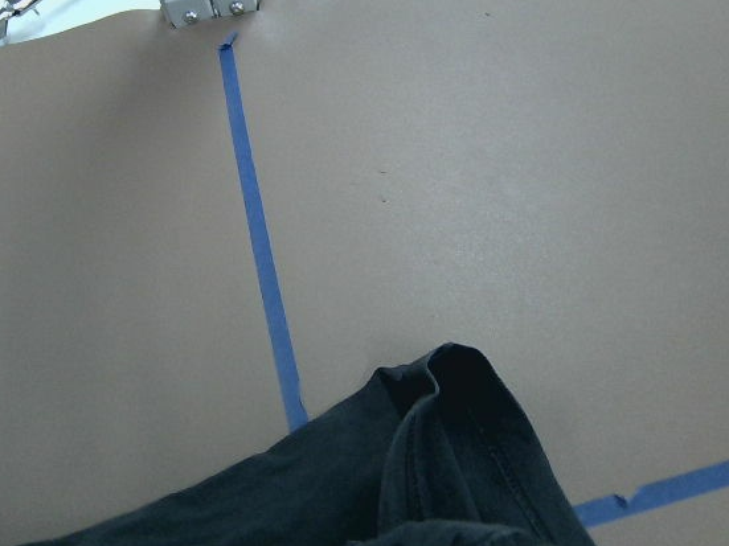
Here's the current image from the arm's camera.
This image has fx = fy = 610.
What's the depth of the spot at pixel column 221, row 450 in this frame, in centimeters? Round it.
~29 centimeters.
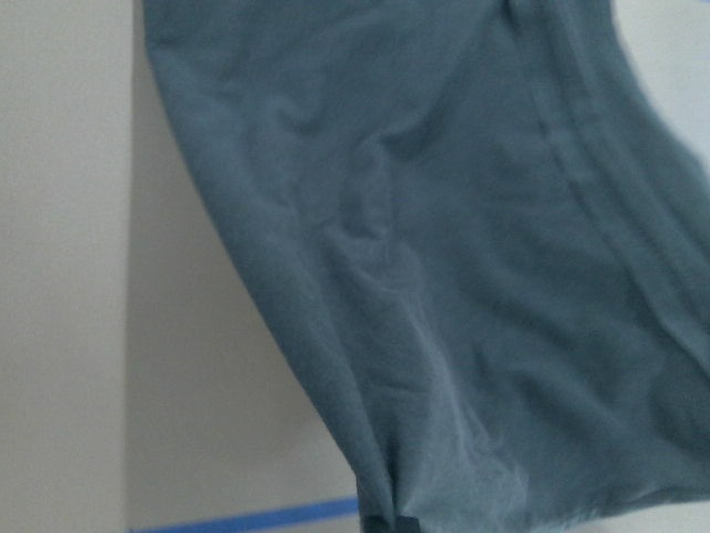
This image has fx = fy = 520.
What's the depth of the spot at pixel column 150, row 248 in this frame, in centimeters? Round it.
~32 centimeters.
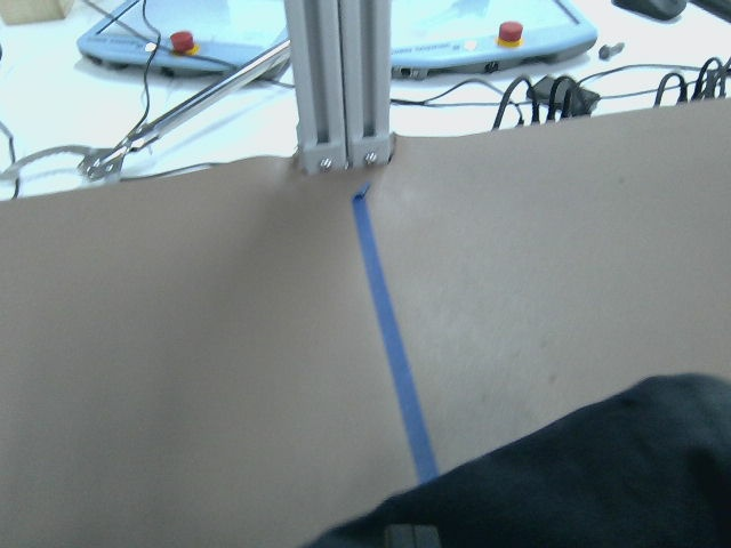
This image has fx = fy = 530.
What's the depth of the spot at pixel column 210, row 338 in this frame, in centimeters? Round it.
~29 centimeters.
